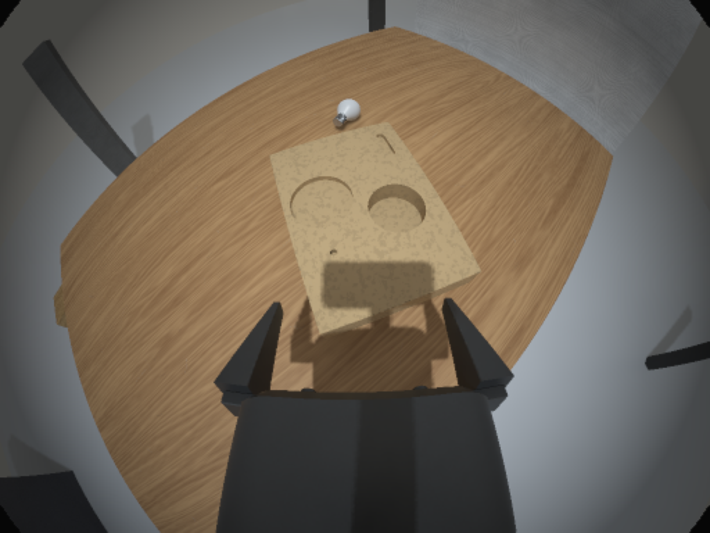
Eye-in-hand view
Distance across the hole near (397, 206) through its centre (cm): 5 cm
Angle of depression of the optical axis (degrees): 68°
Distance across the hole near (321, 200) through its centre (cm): 5 cm
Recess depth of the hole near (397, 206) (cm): 2 cm
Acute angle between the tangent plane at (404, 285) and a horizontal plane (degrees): 0°
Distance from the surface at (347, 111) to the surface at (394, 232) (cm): 16 cm
